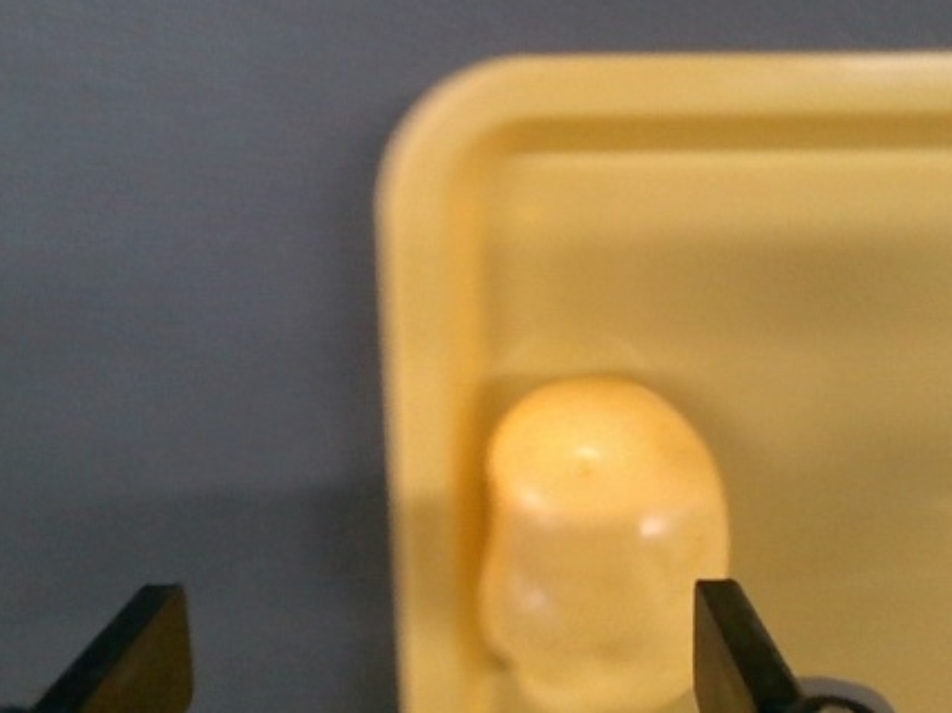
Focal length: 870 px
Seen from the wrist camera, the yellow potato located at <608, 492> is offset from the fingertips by 3.8 centimeters right.
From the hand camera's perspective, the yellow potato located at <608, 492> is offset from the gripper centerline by 1.3 centimeters up.
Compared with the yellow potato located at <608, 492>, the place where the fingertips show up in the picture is lower.
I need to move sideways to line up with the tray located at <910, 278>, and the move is 12.8 centimeters right.
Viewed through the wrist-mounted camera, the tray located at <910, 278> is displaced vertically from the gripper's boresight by 6.4 centimeters up.
